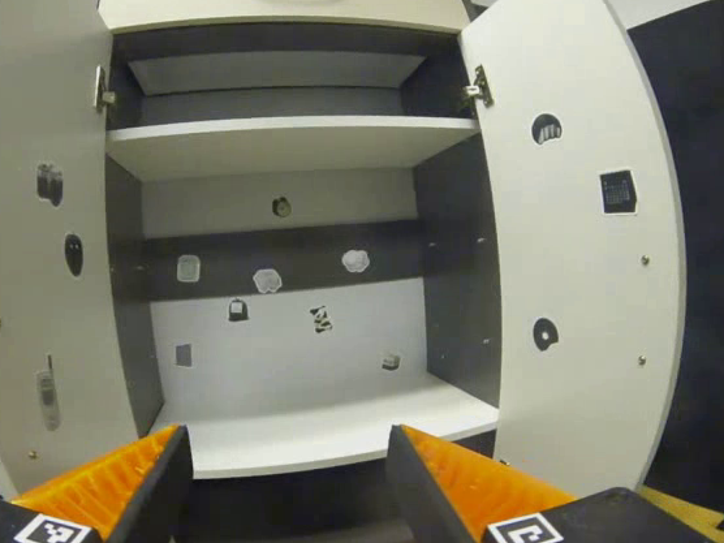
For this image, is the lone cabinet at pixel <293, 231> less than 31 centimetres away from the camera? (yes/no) no
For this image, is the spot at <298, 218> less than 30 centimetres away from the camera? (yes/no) no
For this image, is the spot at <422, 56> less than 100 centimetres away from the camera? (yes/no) yes
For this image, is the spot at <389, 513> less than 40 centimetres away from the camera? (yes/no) no
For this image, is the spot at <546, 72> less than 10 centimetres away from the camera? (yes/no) no
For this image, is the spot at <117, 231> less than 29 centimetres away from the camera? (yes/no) no
